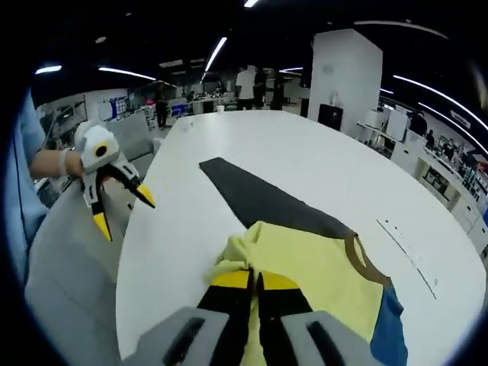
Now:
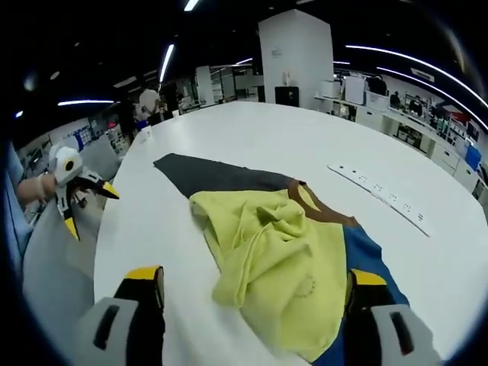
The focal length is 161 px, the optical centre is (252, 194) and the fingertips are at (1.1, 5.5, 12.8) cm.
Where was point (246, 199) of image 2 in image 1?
[306, 242]
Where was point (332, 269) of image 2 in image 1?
[365, 323]
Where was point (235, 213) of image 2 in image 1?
[291, 255]
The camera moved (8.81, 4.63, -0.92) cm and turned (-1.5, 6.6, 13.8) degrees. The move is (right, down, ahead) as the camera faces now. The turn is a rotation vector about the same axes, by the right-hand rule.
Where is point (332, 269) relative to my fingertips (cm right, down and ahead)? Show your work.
Same point in image 1: (365, 323)
Lens distortion: too large to triangulate
Depth by eye ≈ 16.2 cm
Right of the camera ≈ 9.6 cm
Down from the camera ≈ 9.0 cm
Offset = (right, down, depth) - fingertips = (9.6, 9.0, 16.2) - (1.1, 5.5, 12.8) = (8.5, 3.5, 3.4) cm
Is that point where the fingertips would close? no
